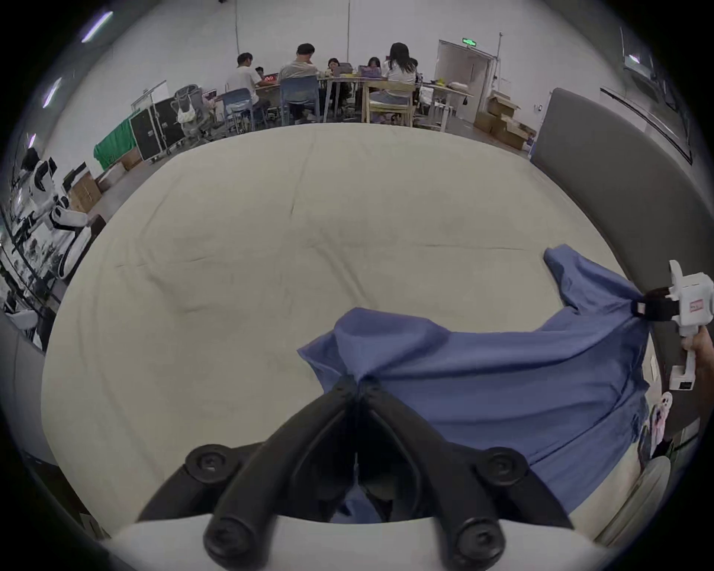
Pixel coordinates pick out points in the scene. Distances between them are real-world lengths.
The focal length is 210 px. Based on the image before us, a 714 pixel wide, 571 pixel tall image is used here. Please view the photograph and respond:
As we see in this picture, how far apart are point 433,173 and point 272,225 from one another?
390 millimetres

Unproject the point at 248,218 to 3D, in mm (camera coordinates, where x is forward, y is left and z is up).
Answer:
(327, 189, 120)

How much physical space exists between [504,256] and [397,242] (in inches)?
7.46

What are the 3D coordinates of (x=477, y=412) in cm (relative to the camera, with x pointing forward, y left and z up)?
(14.9, -10.9, -11.4)

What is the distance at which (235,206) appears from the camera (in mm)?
349

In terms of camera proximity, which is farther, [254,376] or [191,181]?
[191,181]

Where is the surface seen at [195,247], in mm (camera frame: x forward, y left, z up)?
(286, 274, 66)

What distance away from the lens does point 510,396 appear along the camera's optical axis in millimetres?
157

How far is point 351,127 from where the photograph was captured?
700 mm

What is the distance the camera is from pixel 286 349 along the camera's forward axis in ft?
0.674

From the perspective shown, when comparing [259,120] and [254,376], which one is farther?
[259,120]

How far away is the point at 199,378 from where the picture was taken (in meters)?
0.177

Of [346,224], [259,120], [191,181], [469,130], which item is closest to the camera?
[346,224]

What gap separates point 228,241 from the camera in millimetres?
293

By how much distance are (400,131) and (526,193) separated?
0.528 m

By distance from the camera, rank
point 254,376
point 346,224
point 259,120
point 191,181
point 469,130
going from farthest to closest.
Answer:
point 469,130 → point 259,120 → point 191,181 → point 346,224 → point 254,376

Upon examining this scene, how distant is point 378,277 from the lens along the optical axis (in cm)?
26.2

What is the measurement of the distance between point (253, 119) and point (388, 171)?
3.026 metres

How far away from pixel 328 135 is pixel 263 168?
323mm

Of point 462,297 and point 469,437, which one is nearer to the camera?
point 469,437

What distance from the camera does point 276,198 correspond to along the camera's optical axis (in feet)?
1.186

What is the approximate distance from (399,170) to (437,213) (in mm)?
176

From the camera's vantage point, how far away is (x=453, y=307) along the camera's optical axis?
240 mm
